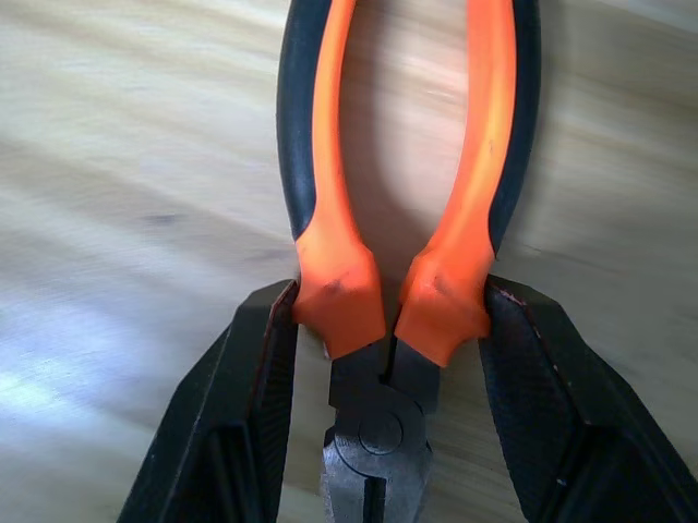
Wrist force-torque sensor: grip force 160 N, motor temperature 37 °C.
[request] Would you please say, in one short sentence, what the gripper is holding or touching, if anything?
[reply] The gripper's jaws are closed around the handles of a pair of pliers.
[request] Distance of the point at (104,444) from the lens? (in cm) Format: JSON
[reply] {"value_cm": 10.6}
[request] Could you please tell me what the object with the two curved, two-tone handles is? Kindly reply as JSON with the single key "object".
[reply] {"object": "pliers"}
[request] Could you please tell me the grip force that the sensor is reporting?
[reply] 160 N
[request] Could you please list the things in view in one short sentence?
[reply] In view are a pair of orange-and-black pliers, two black gripper jaws and a pale wooden surface.
